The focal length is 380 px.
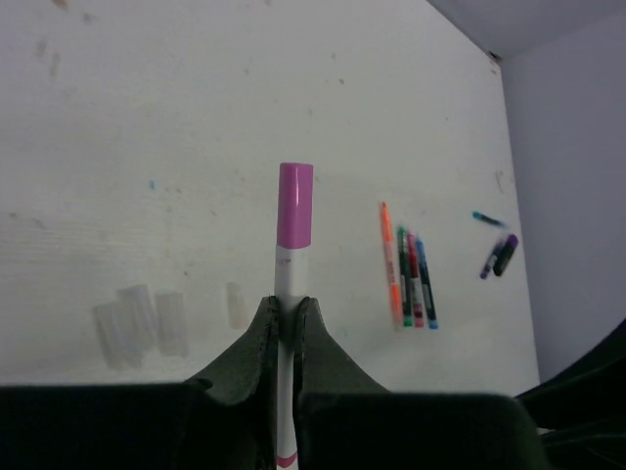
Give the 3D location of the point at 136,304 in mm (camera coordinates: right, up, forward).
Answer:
(-115, -41, 239)

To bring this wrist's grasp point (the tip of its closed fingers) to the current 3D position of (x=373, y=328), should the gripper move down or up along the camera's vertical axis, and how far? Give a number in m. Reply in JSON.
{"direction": "down", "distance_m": 0.070}

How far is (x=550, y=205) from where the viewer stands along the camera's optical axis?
2.537ft

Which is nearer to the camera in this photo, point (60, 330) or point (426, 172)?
point (60, 330)

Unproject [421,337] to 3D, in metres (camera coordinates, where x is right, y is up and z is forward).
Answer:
(0.124, -0.120, 0.462)

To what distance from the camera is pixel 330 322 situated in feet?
1.170

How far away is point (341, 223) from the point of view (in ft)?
1.262

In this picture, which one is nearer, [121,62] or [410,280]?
[121,62]

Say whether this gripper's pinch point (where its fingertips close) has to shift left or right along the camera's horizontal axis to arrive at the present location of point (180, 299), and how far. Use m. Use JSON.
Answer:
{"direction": "left", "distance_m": 0.086}

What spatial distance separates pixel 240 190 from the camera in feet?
0.996

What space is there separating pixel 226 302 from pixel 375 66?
1.121ft

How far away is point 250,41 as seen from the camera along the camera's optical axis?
1.080 ft

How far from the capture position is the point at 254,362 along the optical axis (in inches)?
3.27

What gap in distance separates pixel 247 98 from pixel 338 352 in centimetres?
27.8

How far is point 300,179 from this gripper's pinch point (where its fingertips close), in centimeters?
4.8

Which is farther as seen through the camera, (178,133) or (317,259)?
(317,259)

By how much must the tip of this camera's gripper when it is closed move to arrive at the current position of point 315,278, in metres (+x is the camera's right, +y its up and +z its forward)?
(0.005, -0.013, 0.202)

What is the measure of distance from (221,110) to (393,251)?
245 mm

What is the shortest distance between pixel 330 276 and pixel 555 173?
644 millimetres

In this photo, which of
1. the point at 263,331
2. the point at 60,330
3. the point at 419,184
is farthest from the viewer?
the point at 419,184

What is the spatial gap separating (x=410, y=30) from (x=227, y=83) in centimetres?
35.2

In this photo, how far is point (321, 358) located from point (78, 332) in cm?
19.0

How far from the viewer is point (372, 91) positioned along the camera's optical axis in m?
0.452

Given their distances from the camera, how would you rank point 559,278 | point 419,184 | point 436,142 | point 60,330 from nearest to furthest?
point 60,330, point 419,184, point 436,142, point 559,278

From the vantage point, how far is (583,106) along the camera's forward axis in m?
0.740

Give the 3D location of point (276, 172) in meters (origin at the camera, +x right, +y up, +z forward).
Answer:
(-0.037, 0.057, 0.332)

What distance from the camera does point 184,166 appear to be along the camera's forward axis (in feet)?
0.892
